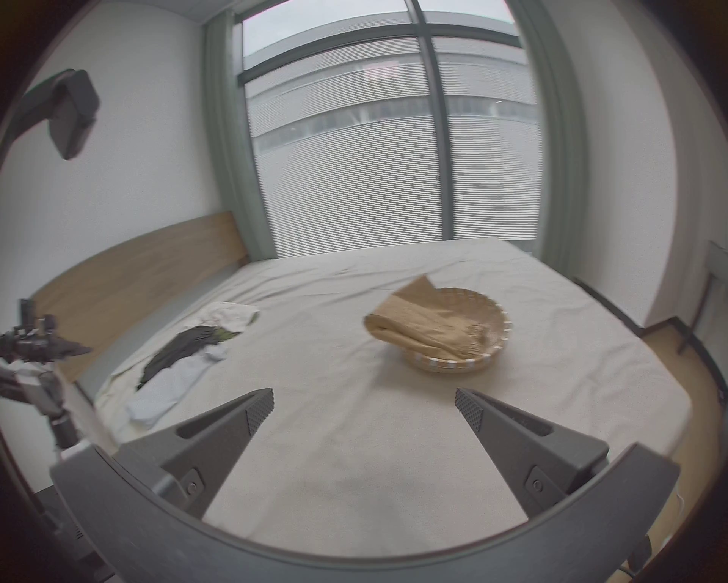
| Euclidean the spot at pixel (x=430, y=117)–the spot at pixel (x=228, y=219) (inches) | 65.2 |
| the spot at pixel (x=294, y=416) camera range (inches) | 13.4 |
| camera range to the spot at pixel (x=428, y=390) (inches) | 13.7 |
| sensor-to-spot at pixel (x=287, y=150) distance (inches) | 48.1 |
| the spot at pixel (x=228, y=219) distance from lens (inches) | 51.1 |
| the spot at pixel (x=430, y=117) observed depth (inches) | 40.1 |
